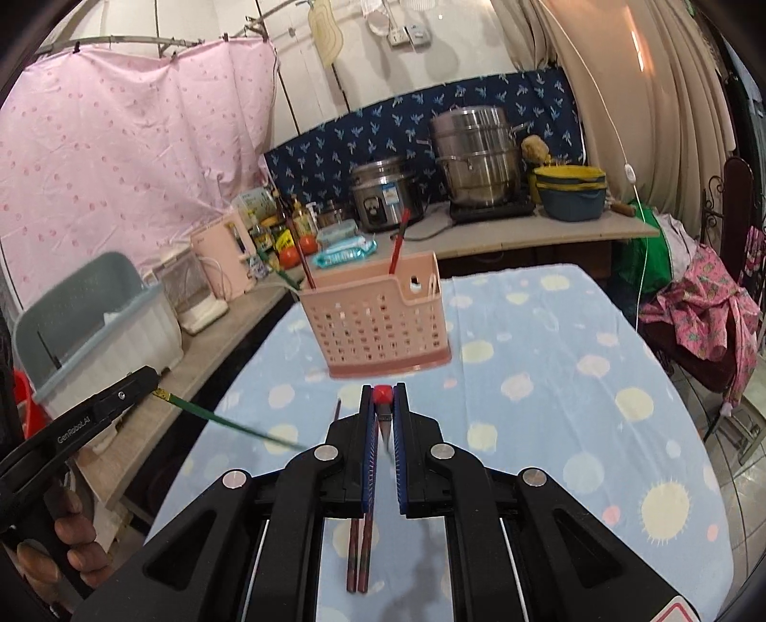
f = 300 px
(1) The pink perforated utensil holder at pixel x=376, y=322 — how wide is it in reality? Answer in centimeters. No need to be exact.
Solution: The pink perforated utensil holder at pixel x=376, y=322: about 18 cm.
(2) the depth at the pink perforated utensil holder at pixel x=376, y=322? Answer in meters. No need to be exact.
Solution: I'd say 0.38 m.
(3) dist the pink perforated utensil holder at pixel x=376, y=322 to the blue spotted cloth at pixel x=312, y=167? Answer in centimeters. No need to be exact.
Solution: About 117 cm, straight-line.
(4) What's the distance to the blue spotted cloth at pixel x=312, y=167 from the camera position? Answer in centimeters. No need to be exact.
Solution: Around 124 cm.
